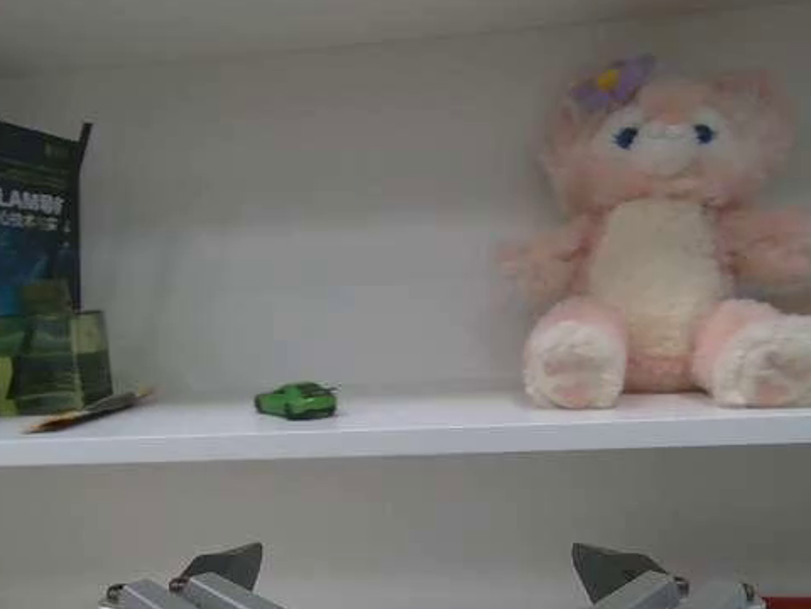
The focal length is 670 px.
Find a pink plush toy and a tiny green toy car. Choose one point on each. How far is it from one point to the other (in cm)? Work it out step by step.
Pink plush toy: at (658, 164), depth: about 50.2 cm
Tiny green toy car: at (298, 401), depth: about 47.7 cm
Offset across the image: about 32.5 cm
Depth offset = 50.2 - 47.7 = 2.5 cm
Distance = sqrt(offset across the image^2 + depth offset^2) = sqrt(32.5^2 + 2.5^2) = 32.6 cm
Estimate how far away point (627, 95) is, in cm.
53.1
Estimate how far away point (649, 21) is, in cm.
58.9
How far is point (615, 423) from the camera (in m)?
0.419
